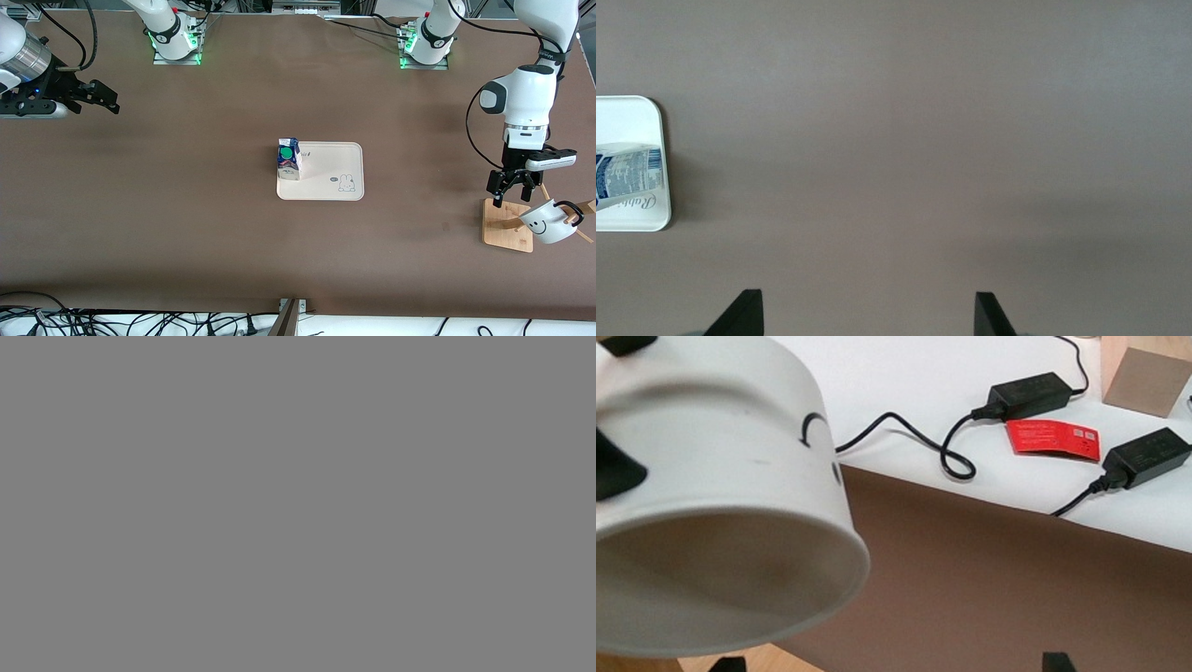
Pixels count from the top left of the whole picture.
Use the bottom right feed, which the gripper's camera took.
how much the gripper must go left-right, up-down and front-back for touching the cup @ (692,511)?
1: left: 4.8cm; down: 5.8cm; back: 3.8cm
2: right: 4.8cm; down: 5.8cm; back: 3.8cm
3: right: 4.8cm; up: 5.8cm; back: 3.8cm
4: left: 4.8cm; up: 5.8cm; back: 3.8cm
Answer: 4
